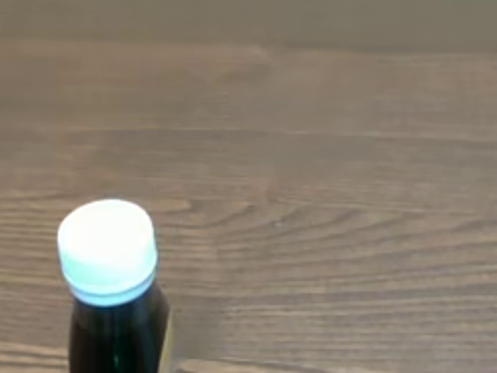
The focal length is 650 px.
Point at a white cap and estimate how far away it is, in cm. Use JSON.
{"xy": [108, 252], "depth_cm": 19.5}
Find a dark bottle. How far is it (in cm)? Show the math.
Position in the image: (120, 322)
Edge pixels: (70, 352), (169, 342)
Size in the image = √((169 - 70)² + (352 - 342)²) = 100 px
Actual size ≈ 3.2 cm
Depth = focal length · actual size / size in the image = 650 · 3.2 / 100 = 20.8 cm
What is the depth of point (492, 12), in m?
0.57
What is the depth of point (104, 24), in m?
0.61
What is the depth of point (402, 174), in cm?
42.5
